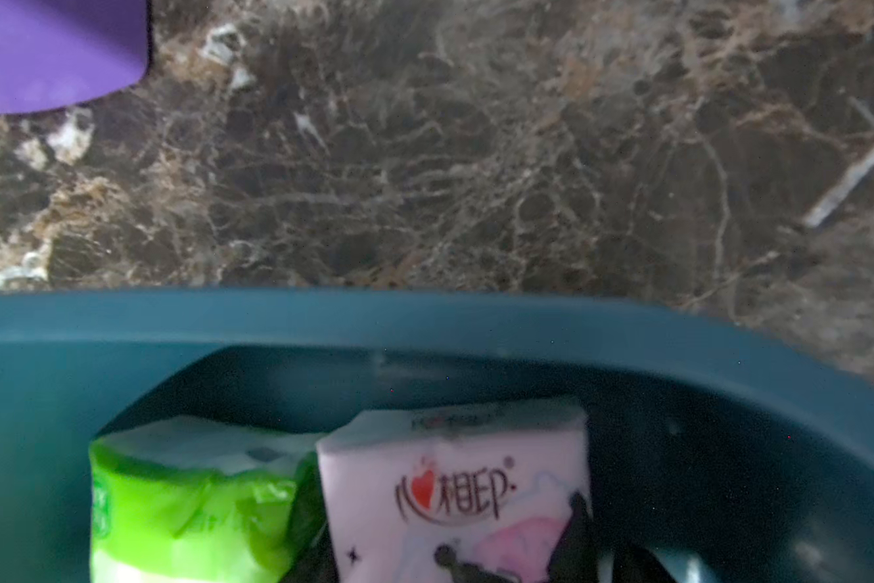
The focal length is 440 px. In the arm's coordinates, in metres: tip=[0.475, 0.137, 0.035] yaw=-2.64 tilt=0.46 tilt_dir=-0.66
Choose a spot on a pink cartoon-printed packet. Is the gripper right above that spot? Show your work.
Pink cartoon-printed packet: pixel (461, 555)
Where the gripper would land: (473, 562)
Offset right in the picture: about 0.003 m
Offset up in the picture: about 0.014 m
Picture right, in the arm's axes = (cos(yaw), sin(yaw)) = (cos(-2.64), sin(-2.64)) = (-0.877, -0.481)
Picture up, in the arm's axes = (-sin(yaw), cos(yaw)) = (0.481, -0.877)
Move = offset right * picture right + offset up * picture up = 0.003 * (-0.877, -0.481) + 0.014 * (0.481, -0.877) = (0.004, -0.014) m
Target = tip + move = (0.475, 0.137) + (0.004, -0.014) = (0.479, 0.123) m
Distance to move = sqrt(0.004^2 + (-0.014)^2) = 0.015 m
Lined up (within 0.02 m)? 0.015 < 0.02, so yes
